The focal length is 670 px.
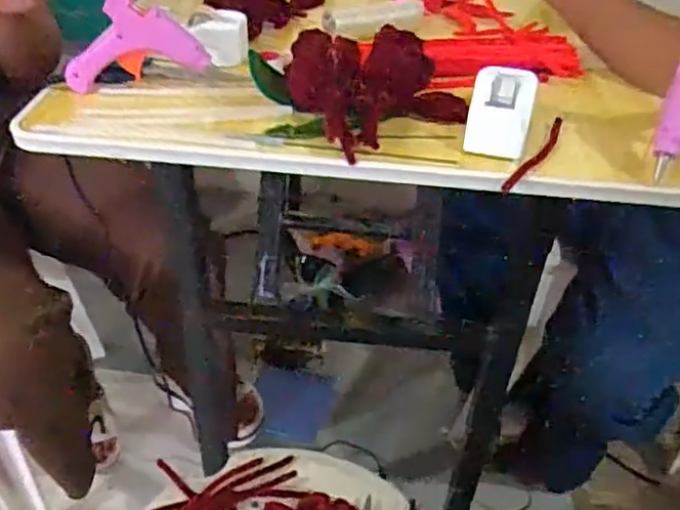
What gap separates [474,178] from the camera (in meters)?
0.54

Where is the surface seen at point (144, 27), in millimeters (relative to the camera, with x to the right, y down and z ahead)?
(-177, -206, 604)

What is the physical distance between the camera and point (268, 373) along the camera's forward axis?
126.9cm

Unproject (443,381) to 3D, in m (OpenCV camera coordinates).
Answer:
(0.196, 0.238, 1.254)

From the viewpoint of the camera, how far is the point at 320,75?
0.58 meters

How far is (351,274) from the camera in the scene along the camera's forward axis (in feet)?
4.55

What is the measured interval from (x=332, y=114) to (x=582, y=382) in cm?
69.6

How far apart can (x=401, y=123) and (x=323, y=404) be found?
2.554ft

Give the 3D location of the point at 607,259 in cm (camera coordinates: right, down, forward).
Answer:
(40.5, 0.7, 100.8)

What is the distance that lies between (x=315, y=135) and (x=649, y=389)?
27.79 inches

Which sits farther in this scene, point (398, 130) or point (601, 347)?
point (601, 347)

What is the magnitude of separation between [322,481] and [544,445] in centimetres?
55.6

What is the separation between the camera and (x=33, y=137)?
0.56m

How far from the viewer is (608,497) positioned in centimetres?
118.8

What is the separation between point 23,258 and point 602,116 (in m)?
0.75

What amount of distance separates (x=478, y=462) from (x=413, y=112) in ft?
2.28

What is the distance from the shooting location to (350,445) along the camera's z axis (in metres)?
1.21

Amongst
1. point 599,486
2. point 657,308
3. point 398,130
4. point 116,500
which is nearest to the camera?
point 398,130

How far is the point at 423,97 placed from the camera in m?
0.61

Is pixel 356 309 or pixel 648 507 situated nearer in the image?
pixel 648 507

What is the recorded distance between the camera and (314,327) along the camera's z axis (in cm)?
130.7

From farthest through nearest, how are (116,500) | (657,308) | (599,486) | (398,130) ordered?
(599,486)
(116,500)
(657,308)
(398,130)

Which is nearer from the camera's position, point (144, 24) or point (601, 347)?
point (144, 24)
